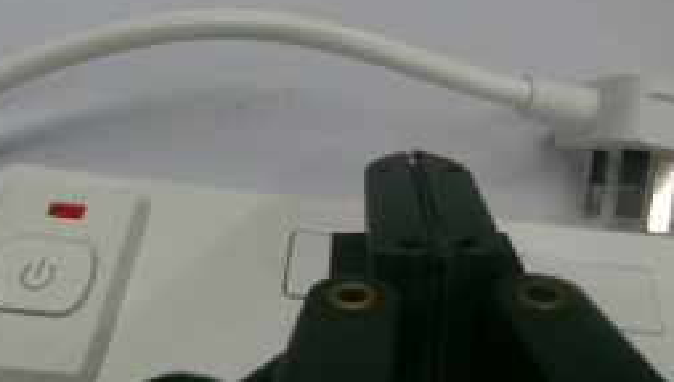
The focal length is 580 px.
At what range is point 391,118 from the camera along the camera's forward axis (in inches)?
6.51

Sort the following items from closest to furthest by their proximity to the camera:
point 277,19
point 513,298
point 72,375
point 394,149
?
point 513,298
point 72,375
point 277,19
point 394,149

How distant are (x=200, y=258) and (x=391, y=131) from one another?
0.239ft

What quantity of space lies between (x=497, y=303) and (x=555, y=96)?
3.22 inches

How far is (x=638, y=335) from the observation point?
0.110m

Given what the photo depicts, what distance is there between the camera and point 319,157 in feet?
0.511

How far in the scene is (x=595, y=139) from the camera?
13.6 cm

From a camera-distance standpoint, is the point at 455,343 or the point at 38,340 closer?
the point at 455,343

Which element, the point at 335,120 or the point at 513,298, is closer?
the point at 513,298

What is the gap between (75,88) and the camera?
0.162m

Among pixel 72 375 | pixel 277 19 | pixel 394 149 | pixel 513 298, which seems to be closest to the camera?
pixel 513 298

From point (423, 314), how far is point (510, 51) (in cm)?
13.2

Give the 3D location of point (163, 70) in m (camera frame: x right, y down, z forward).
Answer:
(-0.050, -0.035, 0.168)

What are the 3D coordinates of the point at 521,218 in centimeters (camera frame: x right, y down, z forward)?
(4.9, 0.7, 15.1)

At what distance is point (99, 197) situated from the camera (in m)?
0.114

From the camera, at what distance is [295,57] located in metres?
0.175

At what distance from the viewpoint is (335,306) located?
69 millimetres

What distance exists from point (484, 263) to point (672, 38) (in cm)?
16.6

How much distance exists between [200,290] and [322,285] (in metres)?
0.042

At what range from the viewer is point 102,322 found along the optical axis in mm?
102

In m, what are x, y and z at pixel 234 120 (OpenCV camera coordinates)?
(-0.028, -0.020, 0.160)

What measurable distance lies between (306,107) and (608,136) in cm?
8.0

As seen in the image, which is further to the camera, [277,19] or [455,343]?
[277,19]
